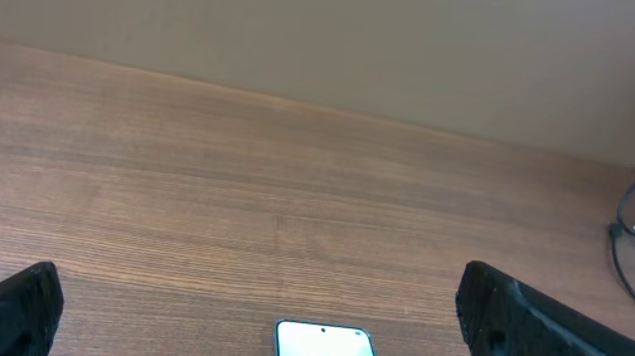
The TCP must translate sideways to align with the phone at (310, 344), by 32mm right.
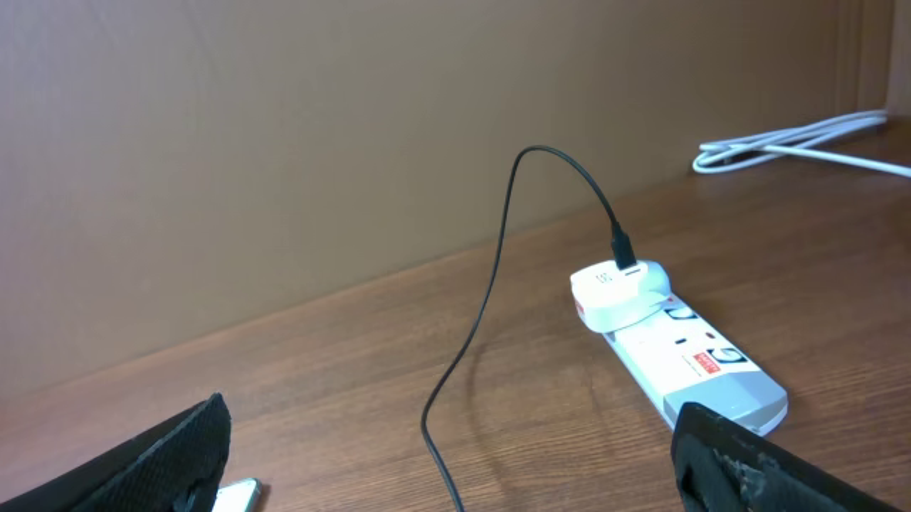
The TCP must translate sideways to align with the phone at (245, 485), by 163mm left.
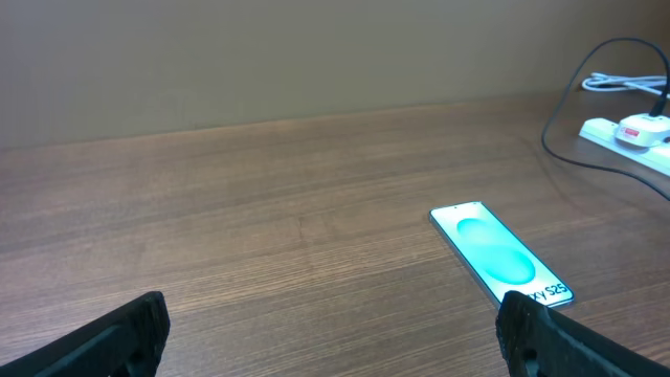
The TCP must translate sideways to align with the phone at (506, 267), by 162mm right.
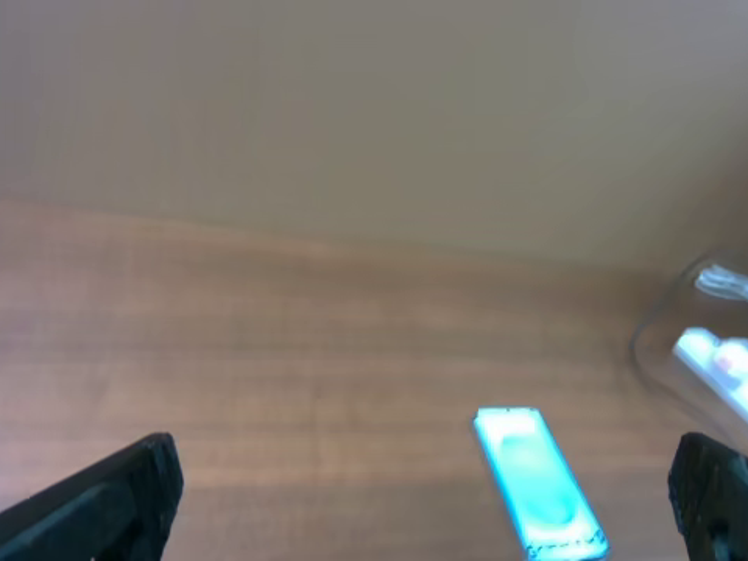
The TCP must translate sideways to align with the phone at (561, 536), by 100mm right.
